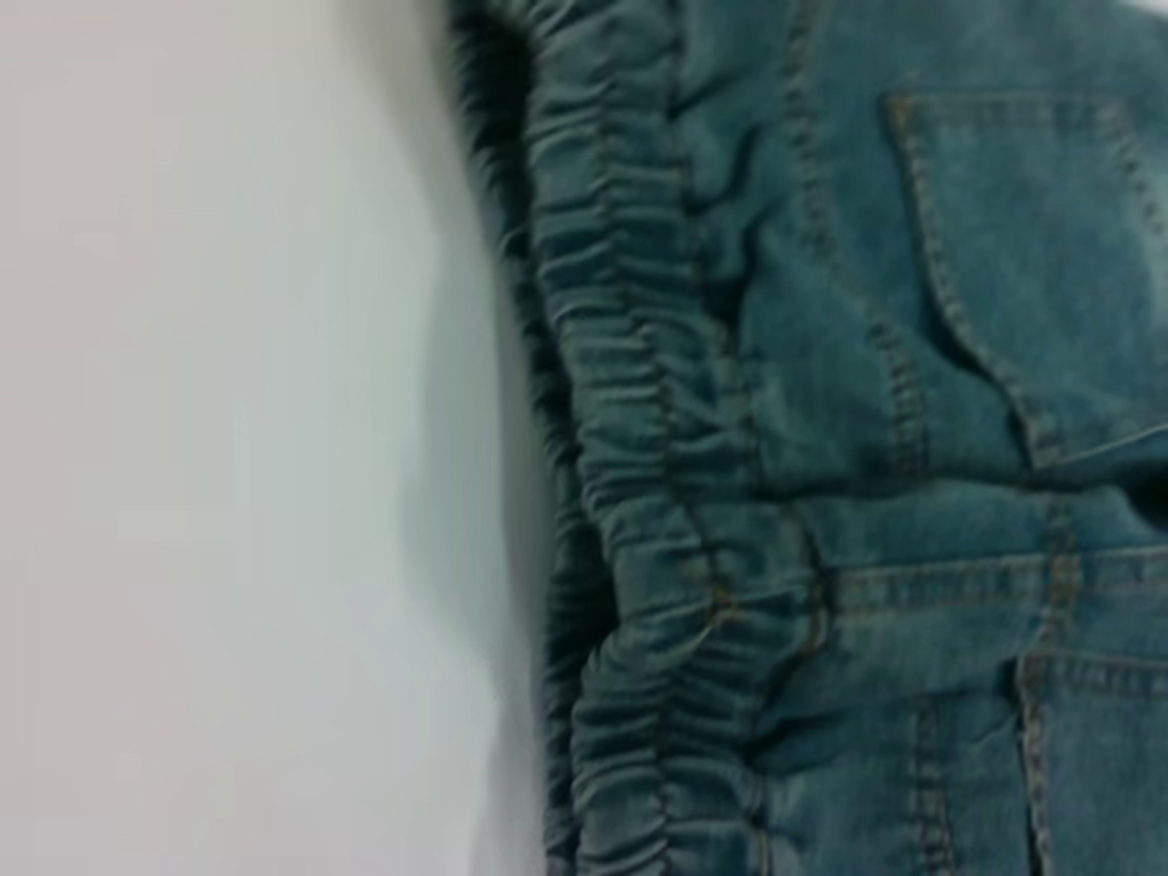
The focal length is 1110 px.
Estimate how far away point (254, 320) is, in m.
0.213
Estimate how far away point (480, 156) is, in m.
0.244
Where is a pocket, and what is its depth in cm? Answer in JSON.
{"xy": [1041, 218], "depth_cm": 34.8}
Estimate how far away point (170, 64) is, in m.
0.215
